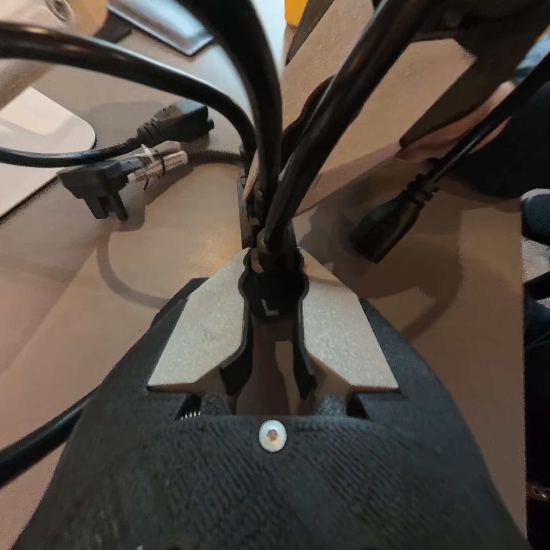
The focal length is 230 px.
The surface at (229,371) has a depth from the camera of 7 cm.
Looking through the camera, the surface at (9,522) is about 13 cm away.
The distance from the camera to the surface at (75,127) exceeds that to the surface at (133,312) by 5 cm.
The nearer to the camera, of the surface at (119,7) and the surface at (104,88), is the surface at (104,88).
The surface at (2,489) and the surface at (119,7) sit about 48 cm from each other.
